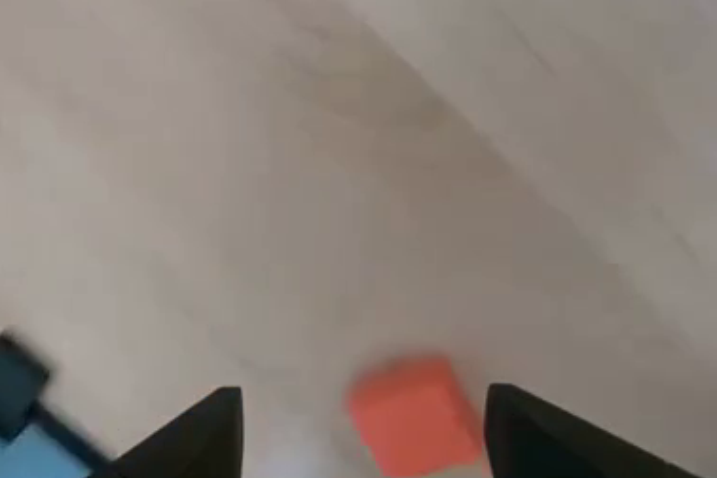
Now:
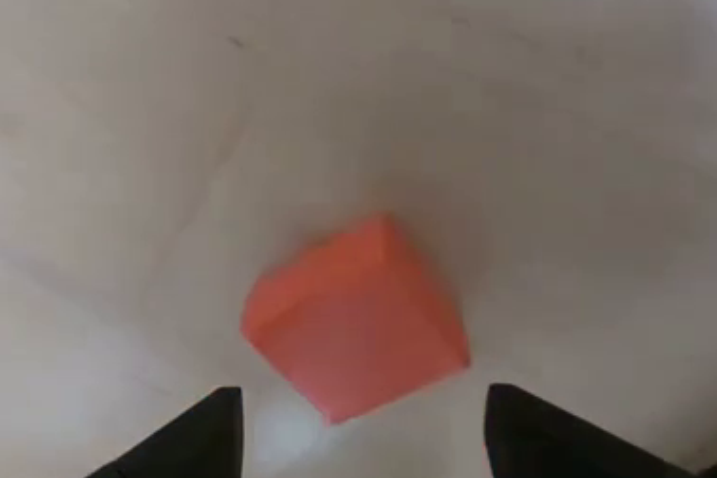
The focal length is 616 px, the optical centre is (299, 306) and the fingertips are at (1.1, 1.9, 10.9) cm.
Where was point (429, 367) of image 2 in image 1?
[461, 449]
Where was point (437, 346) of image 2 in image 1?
[463, 439]
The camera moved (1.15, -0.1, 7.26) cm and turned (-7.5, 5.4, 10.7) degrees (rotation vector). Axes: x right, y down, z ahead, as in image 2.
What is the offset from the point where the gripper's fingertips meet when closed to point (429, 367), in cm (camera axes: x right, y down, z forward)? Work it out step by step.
Same point in image 1: (461, 449)
Lens distortion: small
Without the rotation = (461, 449) rotated by (7.5, -5.4, -10.7) degrees = (413, 339)
Shift in y = 339 - 367 = -28 px
Pixels from centre = 339 - 306 = 33 px
Depth = (focal length * move down - pixels from centre * move ahead) / shift = (616 * (-0.1) - 33 * 7.26) / (-28) = (-61.6 - 239.58) / (-28) = -301.18 / (-28) = 10.8 cm
Right of the camera = (x - centre x) * depth / focal length = (429 - 299) * 10.8 / 616 = 2.3 cm
Down from the camera = (y - centre y) * depth / focal length = (367 - 306) * 10.8 / 616 = 1.1 cm
Offset = (right, down, depth) - fingertips = (2.3, 1.1, 10.8) - (1.1, 1.9, 10.9) = (1.2, -0.8, -0.1) cm
Is that point where the fingertips would close? yes
